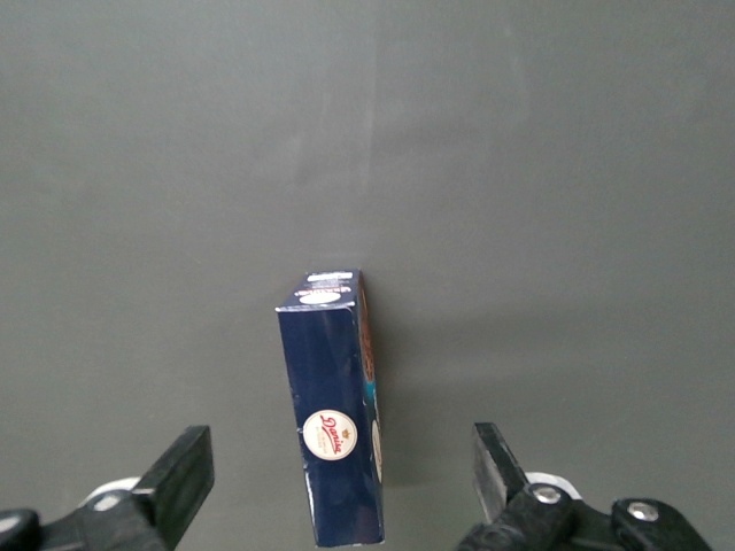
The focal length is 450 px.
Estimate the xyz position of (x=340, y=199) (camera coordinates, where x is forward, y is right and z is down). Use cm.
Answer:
(35.8, -2.4, -6.6)

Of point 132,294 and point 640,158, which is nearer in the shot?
point 640,158

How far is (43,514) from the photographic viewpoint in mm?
419

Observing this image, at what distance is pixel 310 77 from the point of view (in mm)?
338

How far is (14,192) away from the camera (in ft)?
1.176

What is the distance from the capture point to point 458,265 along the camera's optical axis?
366 mm

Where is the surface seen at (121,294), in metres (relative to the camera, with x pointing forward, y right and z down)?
(0.376, -0.212, 0.011)

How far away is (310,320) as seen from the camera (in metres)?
0.250

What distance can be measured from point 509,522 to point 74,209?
1.305ft

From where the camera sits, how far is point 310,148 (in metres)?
0.349

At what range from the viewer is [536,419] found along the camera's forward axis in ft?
1.283

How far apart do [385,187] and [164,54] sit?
0.195 metres

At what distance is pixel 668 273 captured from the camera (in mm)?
362

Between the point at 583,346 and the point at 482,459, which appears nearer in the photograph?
the point at 482,459

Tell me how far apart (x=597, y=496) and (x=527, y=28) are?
1.318 ft

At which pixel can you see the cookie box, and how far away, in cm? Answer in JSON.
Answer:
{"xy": [335, 403], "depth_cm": 26.0}

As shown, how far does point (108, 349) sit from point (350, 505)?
256 millimetres

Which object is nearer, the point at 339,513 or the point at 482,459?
the point at 482,459
